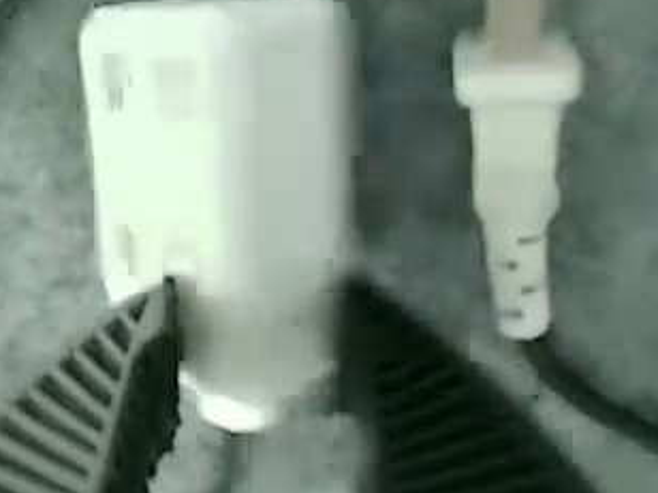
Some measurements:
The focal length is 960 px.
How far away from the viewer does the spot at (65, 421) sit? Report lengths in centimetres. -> Approx. 9.7 cm
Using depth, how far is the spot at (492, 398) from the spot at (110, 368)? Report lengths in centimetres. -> Approx. 4.2 cm
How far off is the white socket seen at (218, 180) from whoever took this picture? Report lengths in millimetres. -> Approx. 110 mm
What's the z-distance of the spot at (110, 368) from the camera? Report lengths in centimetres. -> Approx. 10.8 cm
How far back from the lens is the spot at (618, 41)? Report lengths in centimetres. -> Approx. 12.9 cm
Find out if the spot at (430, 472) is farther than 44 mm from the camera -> Yes
